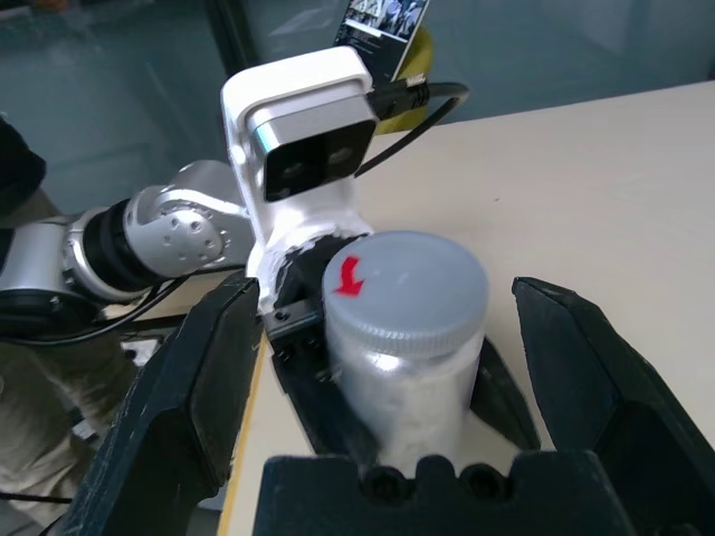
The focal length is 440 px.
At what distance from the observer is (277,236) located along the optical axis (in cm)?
18.8

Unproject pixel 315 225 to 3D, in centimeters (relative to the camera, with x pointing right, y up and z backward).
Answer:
(-1.5, 1.8, -19.0)

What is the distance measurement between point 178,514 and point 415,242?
0.332 feet

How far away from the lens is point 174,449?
0.248ft

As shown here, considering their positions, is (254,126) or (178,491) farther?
(254,126)

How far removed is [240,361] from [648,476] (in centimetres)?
8.2

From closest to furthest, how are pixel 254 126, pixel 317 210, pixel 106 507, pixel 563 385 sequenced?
pixel 106 507, pixel 563 385, pixel 254 126, pixel 317 210

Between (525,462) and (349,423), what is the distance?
8.8cm

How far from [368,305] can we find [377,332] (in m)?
0.010

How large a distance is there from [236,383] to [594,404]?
2.89 inches

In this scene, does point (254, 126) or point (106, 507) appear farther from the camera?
point (254, 126)

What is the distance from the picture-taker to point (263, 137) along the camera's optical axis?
0.136 m

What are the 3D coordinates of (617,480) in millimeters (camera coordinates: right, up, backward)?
(48, -39, -79)

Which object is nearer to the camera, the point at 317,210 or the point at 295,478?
the point at 295,478

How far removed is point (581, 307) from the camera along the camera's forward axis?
3.94 inches

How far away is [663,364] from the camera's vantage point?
0.934 ft

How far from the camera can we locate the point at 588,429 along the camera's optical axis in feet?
0.281

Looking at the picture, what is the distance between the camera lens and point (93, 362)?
685mm

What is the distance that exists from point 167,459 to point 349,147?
0.113 m

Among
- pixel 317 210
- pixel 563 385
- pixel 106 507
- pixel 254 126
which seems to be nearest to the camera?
pixel 106 507

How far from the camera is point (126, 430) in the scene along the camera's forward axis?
0.228ft

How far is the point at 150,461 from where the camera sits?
6.9 centimetres

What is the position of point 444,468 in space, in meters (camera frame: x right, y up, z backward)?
(0.013, -0.028, -0.061)
